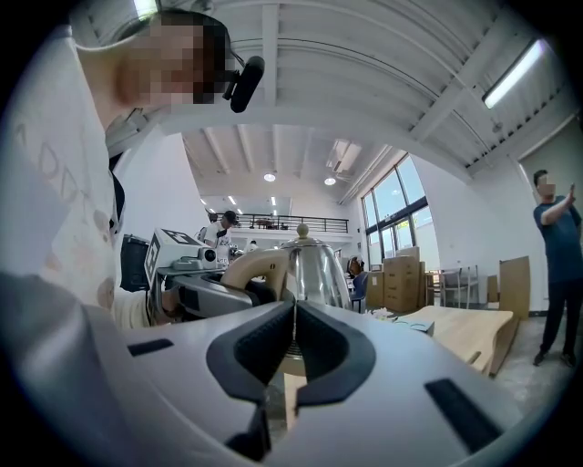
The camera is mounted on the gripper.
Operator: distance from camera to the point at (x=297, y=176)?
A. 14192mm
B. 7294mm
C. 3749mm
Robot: B.
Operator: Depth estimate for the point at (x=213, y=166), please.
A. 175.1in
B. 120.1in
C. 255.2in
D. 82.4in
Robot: C.
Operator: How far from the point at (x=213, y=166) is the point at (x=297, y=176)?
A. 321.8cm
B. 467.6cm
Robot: B.
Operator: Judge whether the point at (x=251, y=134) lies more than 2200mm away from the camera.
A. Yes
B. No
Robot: A.
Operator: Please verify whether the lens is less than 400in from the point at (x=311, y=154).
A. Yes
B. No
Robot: A.
